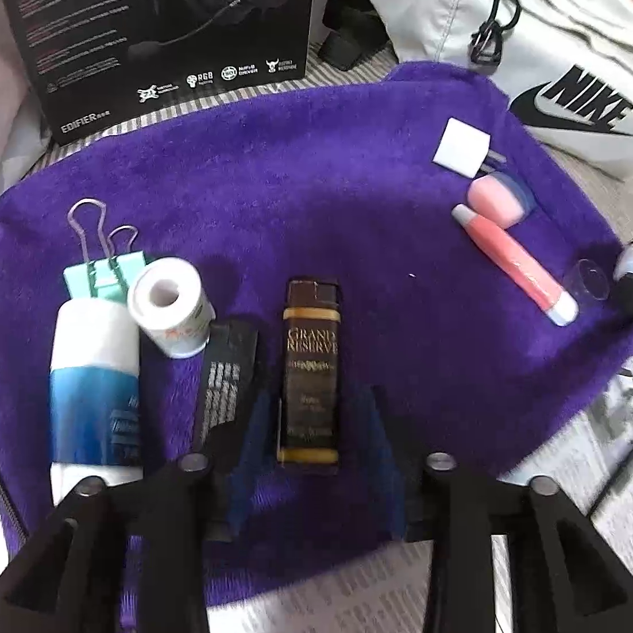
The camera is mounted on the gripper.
1. Determine whether the small brown bottle at (311, 365) is narrower than 52 mm.
Yep
2. What's the distance between the blue-and-white tube at (95, 389) and the purple towel at (298, 193)? Answer in mm.
138 mm
3. Seen from the camera, which is farther off, the white tape roll at (172, 305) or the purple towel at (298, 193)?
The purple towel
4. Which one's nearer, the blue-and-white tube at (95, 389) or the black stick at (226, 377)?
The blue-and-white tube
5. Where along the depth axis is the small brown bottle at (311, 365), counting from the camera? Answer in mm.
131 mm
